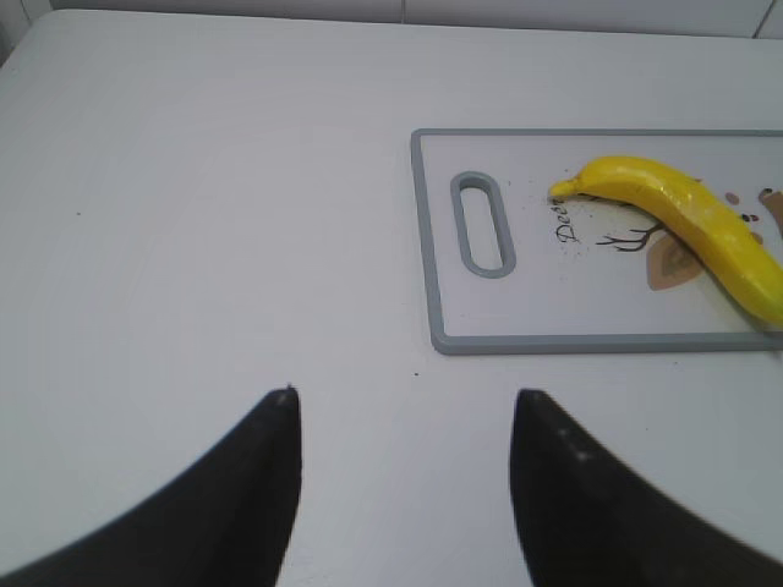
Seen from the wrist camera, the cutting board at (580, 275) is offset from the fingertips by 13.0 cm right.
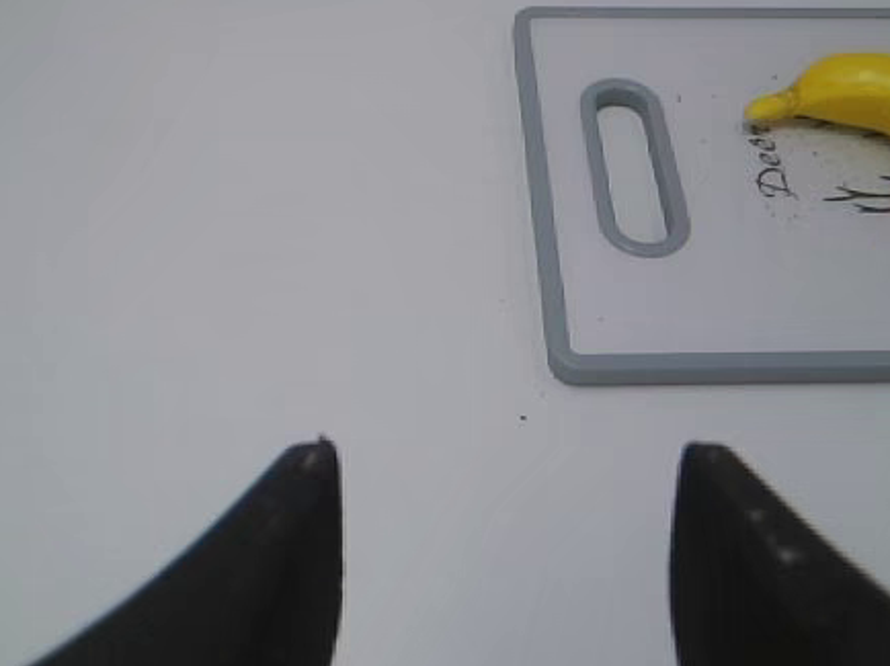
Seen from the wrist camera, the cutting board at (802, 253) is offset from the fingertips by 13.2 cm right.
